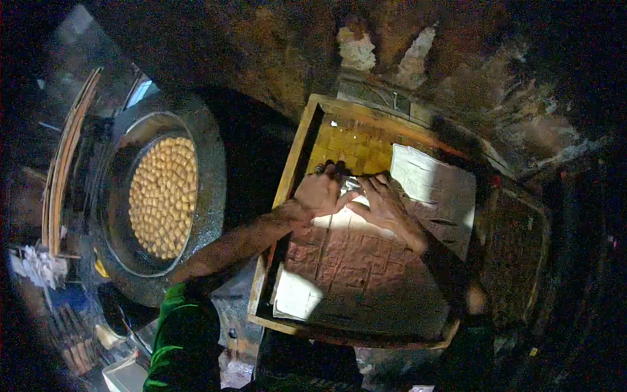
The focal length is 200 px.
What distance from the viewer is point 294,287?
44.7 centimetres

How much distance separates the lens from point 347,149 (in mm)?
502

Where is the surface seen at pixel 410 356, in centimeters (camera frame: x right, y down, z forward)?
(30.1, 49.4, 42.8)

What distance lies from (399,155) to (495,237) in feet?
1.487

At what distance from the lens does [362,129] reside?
50.6 centimetres

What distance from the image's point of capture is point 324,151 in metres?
0.501

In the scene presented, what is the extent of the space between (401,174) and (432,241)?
0.655 ft

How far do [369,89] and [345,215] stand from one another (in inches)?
23.17

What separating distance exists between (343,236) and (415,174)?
0.827ft

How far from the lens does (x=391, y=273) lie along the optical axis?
17.74 inches

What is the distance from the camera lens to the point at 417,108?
0.722 metres

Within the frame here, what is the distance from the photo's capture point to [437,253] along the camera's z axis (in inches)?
18.06

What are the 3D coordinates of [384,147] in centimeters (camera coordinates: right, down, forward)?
(18.6, -13.7, 50.5)

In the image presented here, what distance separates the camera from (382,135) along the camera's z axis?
506 millimetres

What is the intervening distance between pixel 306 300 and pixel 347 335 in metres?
0.160

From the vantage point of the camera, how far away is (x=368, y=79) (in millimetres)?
721

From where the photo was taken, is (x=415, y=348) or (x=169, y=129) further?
(x=169, y=129)

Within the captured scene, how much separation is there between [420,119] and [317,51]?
1.781ft

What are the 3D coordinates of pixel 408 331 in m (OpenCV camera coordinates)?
(0.271, 0.382, 0.438)
